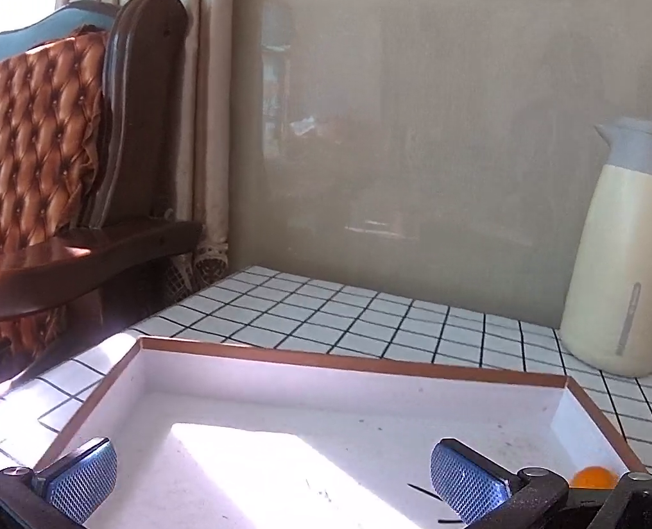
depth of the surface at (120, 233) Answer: About 20.8 in
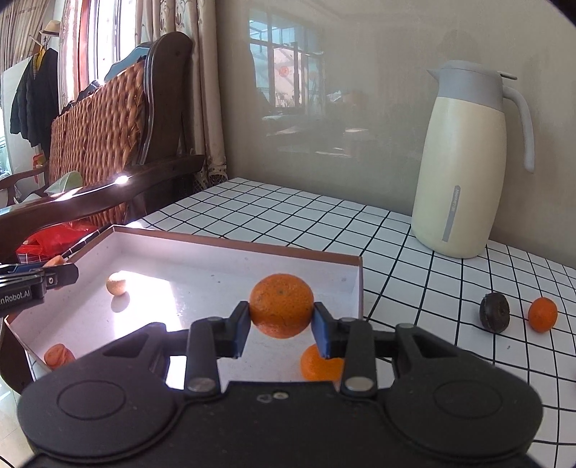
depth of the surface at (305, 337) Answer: About 8.9 in
